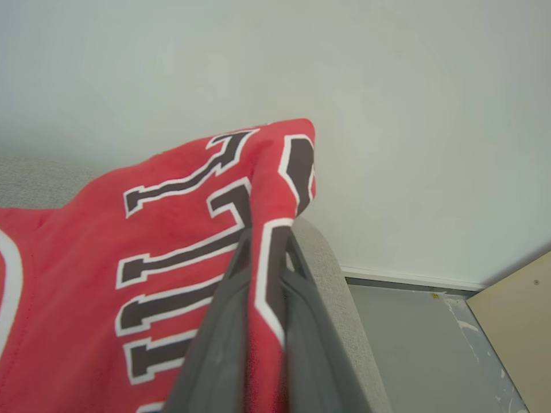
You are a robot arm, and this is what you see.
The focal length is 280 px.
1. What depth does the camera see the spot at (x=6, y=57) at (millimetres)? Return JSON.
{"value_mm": 302}
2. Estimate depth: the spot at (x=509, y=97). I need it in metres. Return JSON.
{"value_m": 0.401}
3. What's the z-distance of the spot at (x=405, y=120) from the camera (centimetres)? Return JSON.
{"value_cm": 41.3}
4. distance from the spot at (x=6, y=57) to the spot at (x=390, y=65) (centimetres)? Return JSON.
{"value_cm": 43.7}
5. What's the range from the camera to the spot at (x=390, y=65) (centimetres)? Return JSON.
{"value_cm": 36.1}
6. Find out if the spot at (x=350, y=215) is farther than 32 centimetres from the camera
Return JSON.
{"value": true}
